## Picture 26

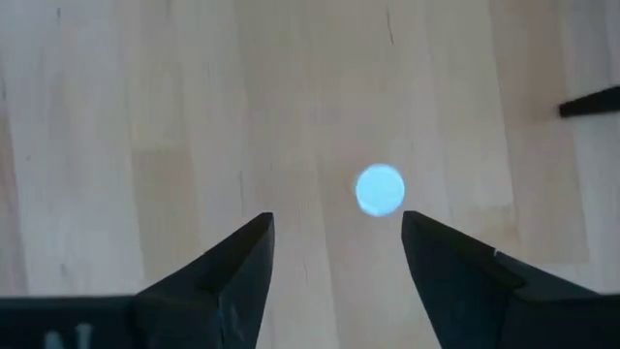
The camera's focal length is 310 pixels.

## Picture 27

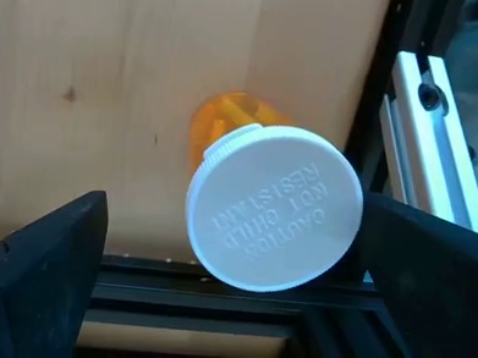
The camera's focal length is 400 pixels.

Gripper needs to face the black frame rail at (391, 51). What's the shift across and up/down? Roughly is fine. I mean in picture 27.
right: 7 cm; up: 4 cm

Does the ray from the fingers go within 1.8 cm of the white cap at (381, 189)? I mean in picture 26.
no

